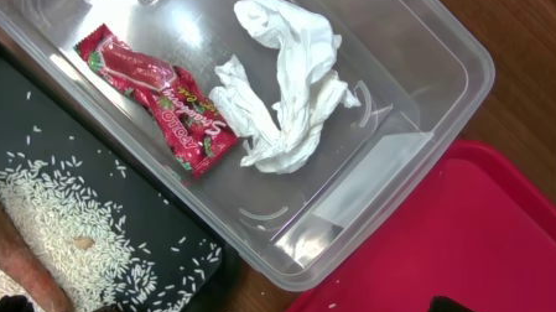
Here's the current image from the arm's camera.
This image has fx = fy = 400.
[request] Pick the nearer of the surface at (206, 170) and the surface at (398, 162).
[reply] The surface at (398, 162)
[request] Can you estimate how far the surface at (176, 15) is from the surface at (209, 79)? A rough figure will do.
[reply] 6 centimeters
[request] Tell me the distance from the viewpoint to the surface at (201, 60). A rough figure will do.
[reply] 32 centimeters
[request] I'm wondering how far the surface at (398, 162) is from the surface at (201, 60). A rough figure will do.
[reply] 17 centimeters
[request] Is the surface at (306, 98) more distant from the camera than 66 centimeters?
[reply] No
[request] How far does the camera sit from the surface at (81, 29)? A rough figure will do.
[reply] 31 centimeters
